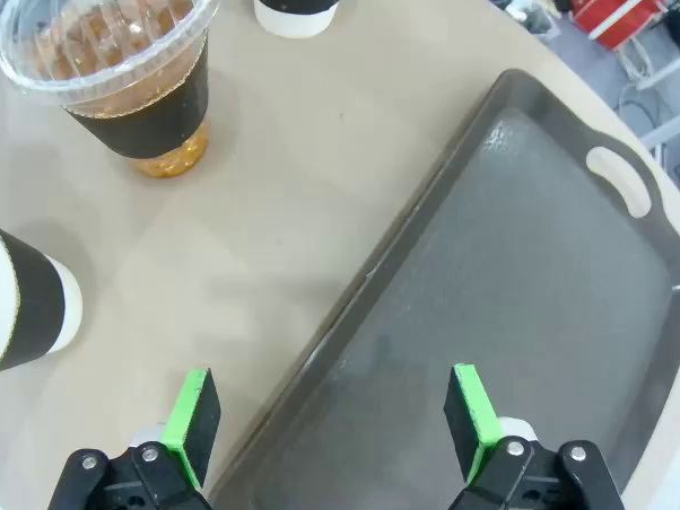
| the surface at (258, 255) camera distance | 24.5 cm |
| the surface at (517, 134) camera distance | 29.1 cm |
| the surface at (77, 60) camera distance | 10.1 cm |
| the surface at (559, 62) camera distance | 31.9 cm |
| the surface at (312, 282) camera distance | 24.9 cm |
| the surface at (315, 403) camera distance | 23.6 cm |
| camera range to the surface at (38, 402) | 20.4 cm |
